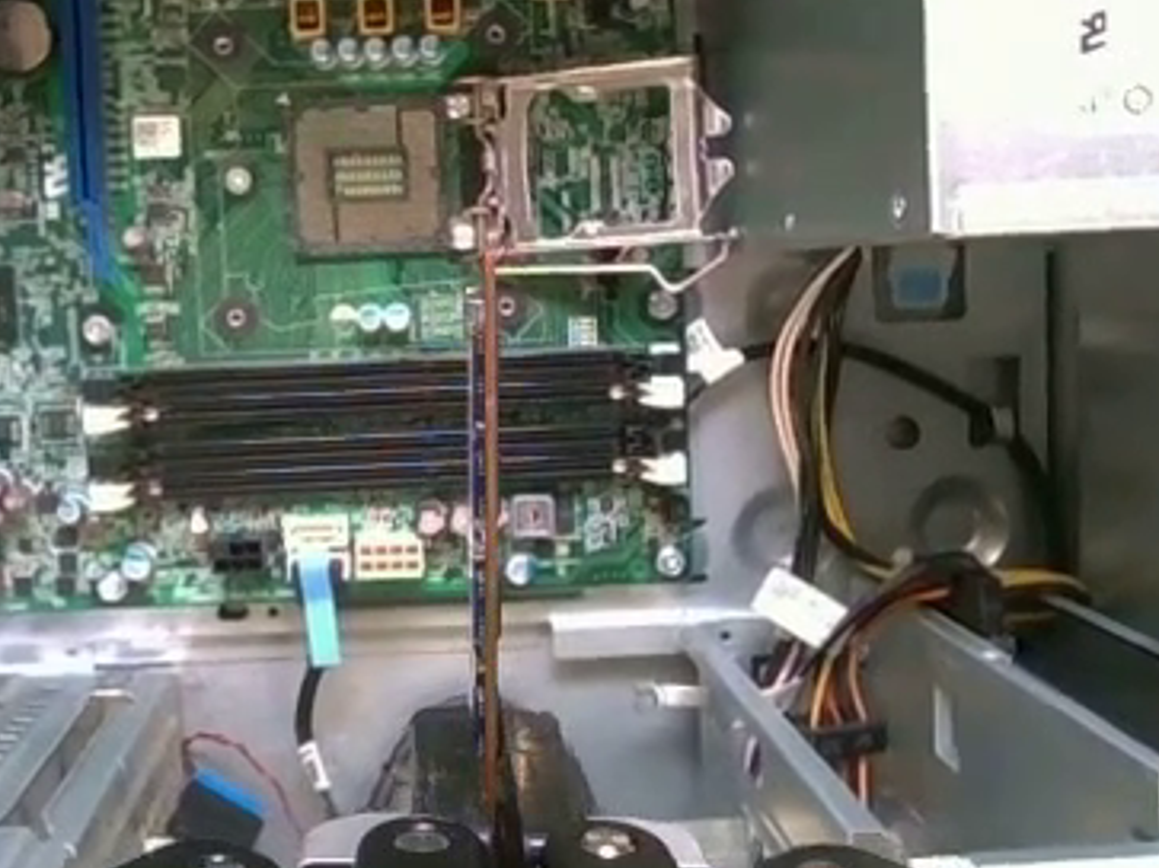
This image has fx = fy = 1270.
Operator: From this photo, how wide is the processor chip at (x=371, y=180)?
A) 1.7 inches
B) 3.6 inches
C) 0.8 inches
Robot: A)
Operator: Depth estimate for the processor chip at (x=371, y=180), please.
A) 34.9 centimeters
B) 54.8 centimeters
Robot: A)
